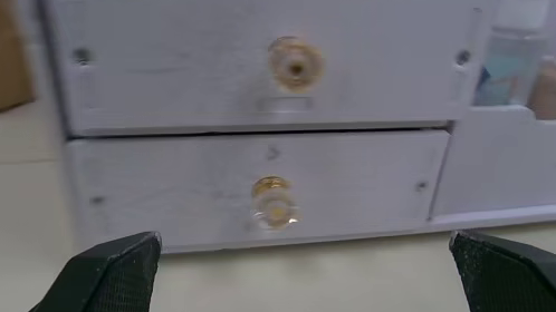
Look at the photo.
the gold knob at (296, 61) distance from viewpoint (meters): 0.150
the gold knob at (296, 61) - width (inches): 0.7
